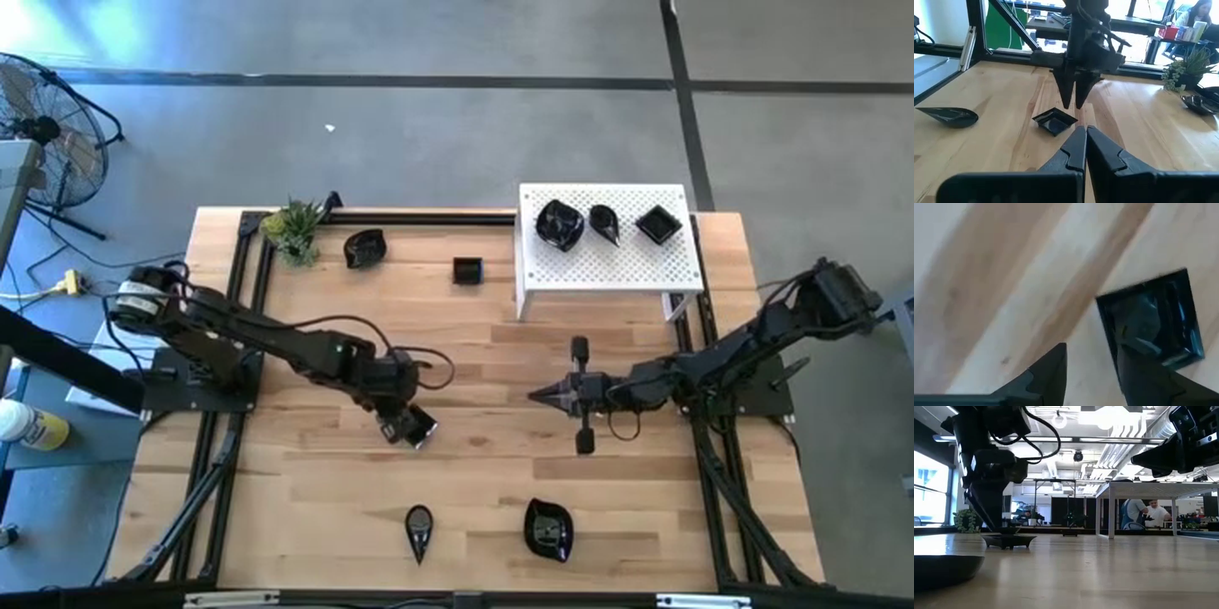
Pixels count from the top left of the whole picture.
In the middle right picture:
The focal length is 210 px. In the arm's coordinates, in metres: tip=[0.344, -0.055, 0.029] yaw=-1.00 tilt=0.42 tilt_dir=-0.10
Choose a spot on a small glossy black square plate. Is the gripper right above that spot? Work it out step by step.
Small glossy black square plate: at (1152, 323)
Spot straight below the gripper: (1087, 349)
Offset right in the image: about 0.039 m
Offset up in the image: about 0.015 m
Image right, in the arm's axes = (cos(yaw), sin(yaw)) = (cos(-1.00), sin(-1.00)) = (0.540, -0.841)
Image up, in the arm's axes = (-sin(yaw), cos(yaw)) = (0.841, 0.540)
Move = offset right * image right + offset up * image up = 0.039 * (0.540, -0.841) + 0.015 * (0.841, 0.540) = (0.034, -0.025) m
New position = tip + move = (0.344, -0.055) + (0.034, -0.025) = (0.378, -0.080) m
Length of the move = sqrt(0.034^2 + (-0.025)^2) = 0.042 m
Lined up (within 0.02 m)? 0.042 >= 0.02, so no
